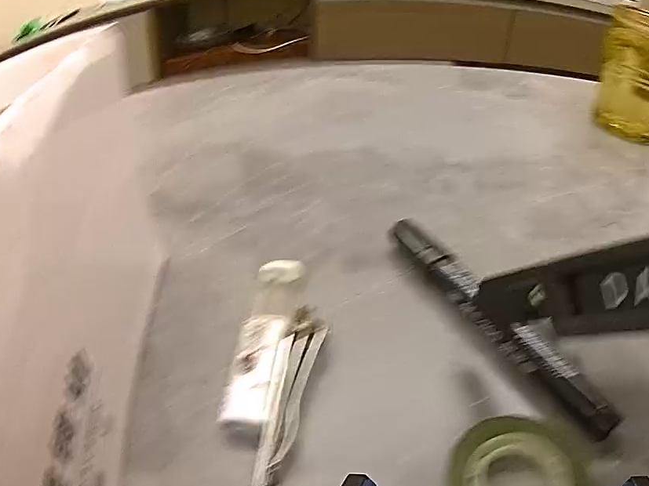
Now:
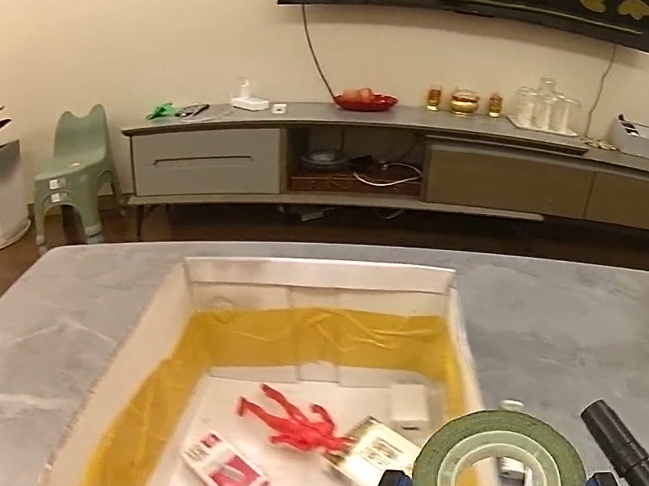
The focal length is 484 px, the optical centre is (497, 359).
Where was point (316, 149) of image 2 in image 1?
[195, 28]
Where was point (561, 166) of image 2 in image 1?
[473, 5]
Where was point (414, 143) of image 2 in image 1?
[305, 2]
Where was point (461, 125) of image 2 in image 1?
out of view
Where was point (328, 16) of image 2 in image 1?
out of view
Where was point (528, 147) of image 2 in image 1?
out of view
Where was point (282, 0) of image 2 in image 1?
out of view
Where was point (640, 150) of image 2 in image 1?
out of view
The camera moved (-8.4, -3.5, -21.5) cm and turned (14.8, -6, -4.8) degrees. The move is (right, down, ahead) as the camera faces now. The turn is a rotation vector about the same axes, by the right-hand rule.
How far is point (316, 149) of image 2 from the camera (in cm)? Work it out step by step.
Match in image 1: (195, 28)
Lens distortion: too large to triangulate
Depth by eye ≈ 166.7 cm
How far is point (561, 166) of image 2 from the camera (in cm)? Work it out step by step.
Match in image 1: (473, 5)
Lens distortion: too large to triangulate
Depth by eye ≈ 153.5 cm
